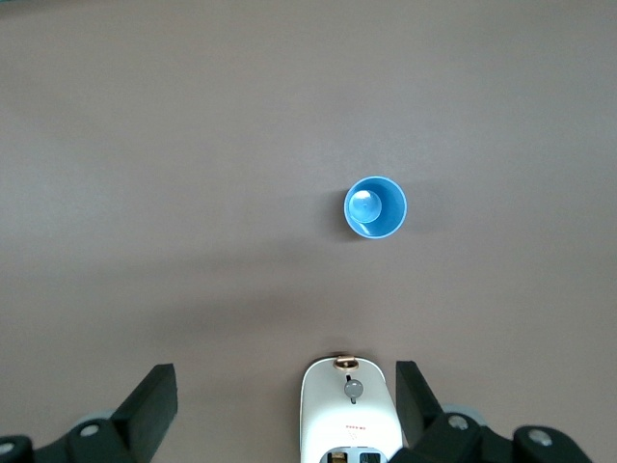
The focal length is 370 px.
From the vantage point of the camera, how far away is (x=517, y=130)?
584 millimetres

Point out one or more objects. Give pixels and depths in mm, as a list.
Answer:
- toaster [349, 416]: 467 mm

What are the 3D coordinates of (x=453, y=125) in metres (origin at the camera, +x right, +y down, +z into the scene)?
(0.225, -0.169, 0.585)

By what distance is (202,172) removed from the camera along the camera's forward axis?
59.7 centimetres

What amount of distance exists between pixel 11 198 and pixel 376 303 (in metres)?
0.623

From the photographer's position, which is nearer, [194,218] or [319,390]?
[319,390]

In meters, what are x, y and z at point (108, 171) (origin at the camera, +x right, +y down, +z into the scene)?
(-0.328, -0.100, 0.599)

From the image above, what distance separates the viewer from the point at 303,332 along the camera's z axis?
0.620 metres

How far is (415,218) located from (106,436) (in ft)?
1.812

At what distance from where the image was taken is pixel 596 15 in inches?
22.31

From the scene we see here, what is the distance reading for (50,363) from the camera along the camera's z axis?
631 millimetres

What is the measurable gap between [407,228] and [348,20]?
1.103 ft

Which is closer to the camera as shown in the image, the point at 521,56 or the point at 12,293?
the point at 521,56

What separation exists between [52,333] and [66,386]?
95 millimetres

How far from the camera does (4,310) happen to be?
624 millimetres

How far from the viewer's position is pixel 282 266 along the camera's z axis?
61.0cm

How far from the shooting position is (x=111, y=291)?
0.618 metres

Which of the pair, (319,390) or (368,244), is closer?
(319,390)
